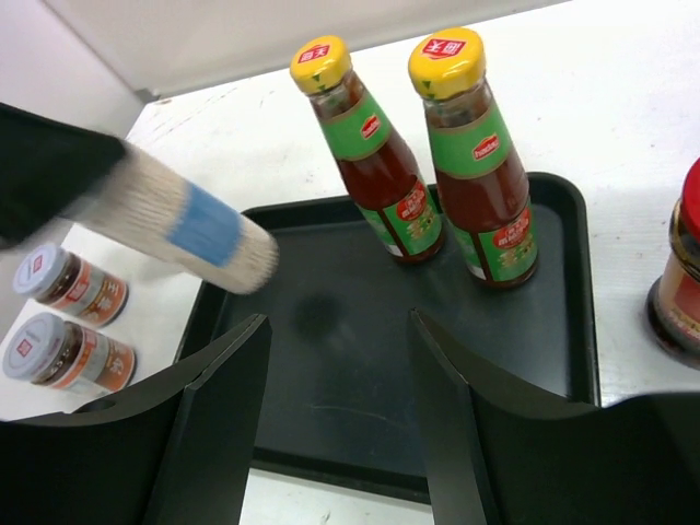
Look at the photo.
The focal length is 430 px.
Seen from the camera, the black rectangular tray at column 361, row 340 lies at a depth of 0.350 metres.
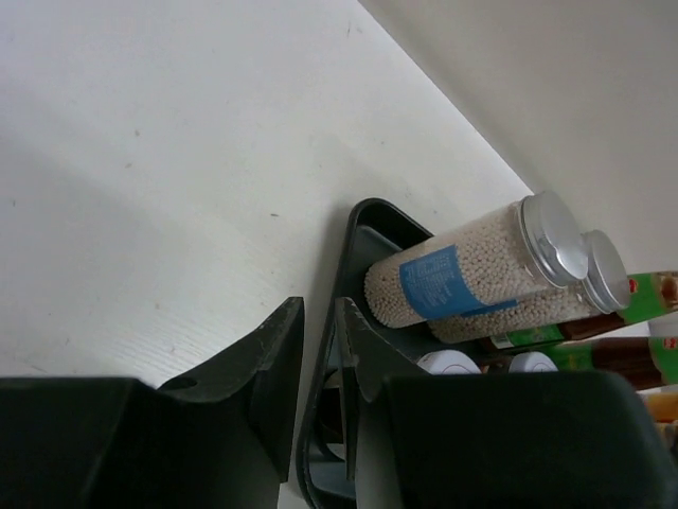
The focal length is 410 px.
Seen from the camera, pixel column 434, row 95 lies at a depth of 0.526 metres.
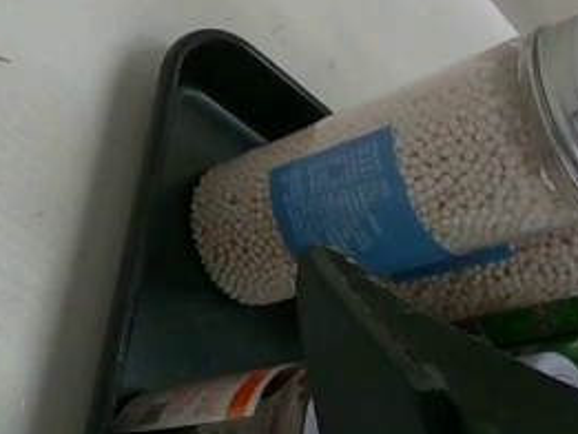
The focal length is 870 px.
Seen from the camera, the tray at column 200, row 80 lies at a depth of 0.351 metres.
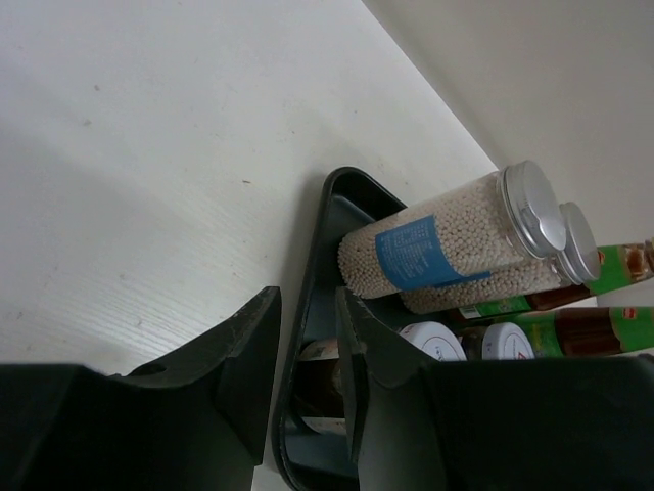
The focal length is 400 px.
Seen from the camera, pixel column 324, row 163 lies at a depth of 0.344 metres.
